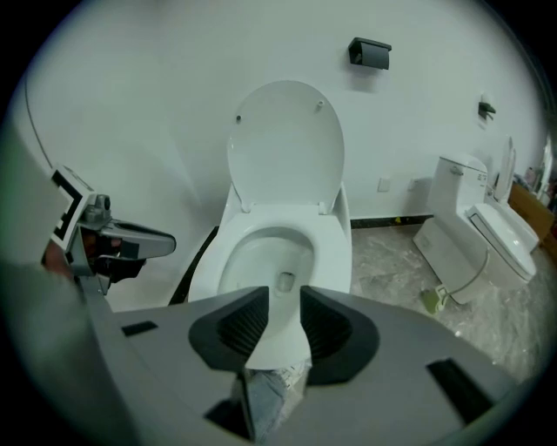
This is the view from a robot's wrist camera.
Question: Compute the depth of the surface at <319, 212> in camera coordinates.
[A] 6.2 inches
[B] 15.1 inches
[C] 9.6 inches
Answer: B

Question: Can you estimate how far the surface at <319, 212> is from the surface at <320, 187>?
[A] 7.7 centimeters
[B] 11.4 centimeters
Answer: A

